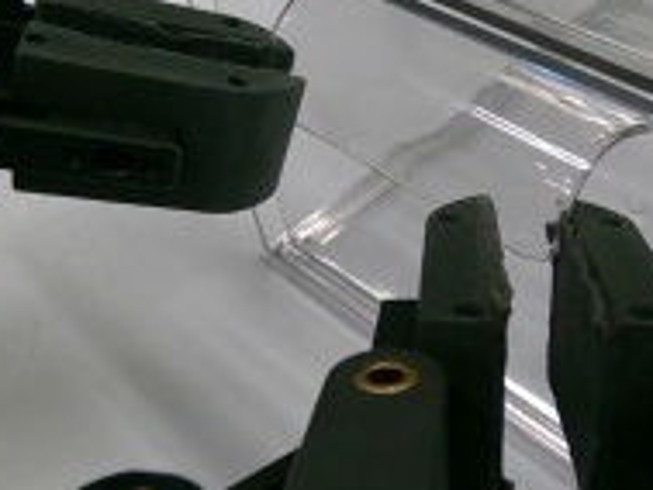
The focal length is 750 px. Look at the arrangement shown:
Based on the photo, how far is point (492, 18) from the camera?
0.342ft

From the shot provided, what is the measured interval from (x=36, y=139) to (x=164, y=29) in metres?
0.030

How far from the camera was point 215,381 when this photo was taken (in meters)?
0.205

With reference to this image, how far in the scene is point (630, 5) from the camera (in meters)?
0.301

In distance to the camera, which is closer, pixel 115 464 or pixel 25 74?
pixel 25 74

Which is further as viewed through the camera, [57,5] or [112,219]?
[112,219]

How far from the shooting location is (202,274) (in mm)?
231

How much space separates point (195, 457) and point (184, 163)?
0.099 meters

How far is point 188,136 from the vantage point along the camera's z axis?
11.4 centimetres

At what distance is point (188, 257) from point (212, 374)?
45 millimetres

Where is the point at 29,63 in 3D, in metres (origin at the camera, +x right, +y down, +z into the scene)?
(-0.038, -0.024, 0.107)

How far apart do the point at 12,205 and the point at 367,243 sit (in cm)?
12.0

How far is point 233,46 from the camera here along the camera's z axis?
12.7 centimetres

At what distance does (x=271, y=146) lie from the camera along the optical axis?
11.8 centimetres

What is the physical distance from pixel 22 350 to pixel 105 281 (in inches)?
1.13

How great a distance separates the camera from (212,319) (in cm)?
21.9

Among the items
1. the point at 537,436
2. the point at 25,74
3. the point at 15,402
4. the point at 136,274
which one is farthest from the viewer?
the point at 136,274

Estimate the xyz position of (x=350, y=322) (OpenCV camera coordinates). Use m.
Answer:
(0.007, 0.022, 0.210)

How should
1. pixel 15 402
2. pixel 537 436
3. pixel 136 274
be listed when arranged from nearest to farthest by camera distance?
pixel 537 436
pixel 15 402
pixel 136 274

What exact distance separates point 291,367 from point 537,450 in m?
0.068

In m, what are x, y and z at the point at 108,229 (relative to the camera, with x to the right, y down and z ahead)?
(-0.066, -0.005, 0.251)

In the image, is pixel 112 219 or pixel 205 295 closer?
pixel 205 295

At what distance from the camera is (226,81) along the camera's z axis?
0.372 feet
